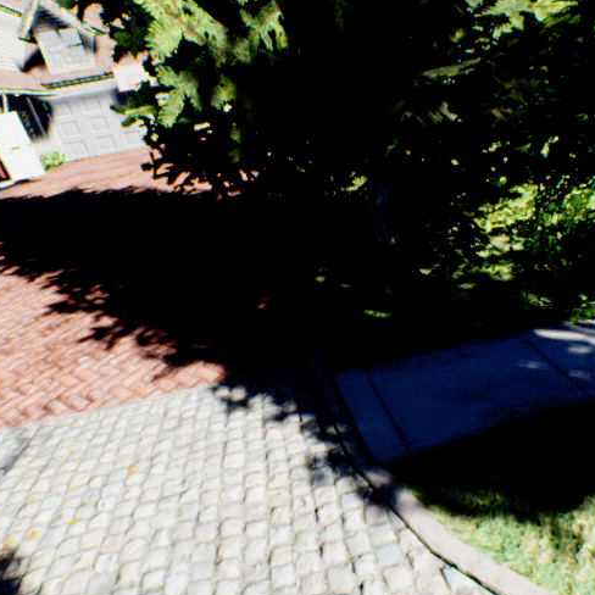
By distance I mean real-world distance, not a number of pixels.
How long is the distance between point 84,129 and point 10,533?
2346 centimetres

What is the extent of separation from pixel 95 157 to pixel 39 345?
20849mm

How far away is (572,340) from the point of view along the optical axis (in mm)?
3844

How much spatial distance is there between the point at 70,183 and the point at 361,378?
14.9 metres

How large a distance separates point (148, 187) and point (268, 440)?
1081cm

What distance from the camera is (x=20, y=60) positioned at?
2122cm

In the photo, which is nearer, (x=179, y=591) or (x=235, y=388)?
(x=179, y=591)

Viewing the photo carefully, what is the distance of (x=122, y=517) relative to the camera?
2.99 metres

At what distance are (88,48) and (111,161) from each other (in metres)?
6.23

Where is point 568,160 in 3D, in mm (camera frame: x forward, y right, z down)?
(3699, 2579, -1278)

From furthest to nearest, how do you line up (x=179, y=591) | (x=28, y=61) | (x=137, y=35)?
1. (x=28, y=61)
2. (x=137, y=35)
3. (x=179, y=591)

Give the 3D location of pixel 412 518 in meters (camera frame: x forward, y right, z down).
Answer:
(2.50, 0.79, 1.51)

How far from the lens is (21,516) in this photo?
126 inches

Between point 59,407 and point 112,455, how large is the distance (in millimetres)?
1354

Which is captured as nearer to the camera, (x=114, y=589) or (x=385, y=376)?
(x=114, y=589)

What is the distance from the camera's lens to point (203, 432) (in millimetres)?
3737

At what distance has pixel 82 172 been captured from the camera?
17.2m

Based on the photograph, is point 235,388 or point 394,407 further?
point 235,388

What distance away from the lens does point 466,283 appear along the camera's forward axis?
537 cm

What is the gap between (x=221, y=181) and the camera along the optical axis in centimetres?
501

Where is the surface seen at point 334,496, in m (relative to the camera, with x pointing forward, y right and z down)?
(2.81, 0.29, 1.51)

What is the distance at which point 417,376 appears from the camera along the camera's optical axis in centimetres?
380

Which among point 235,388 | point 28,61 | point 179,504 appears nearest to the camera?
point 179,504
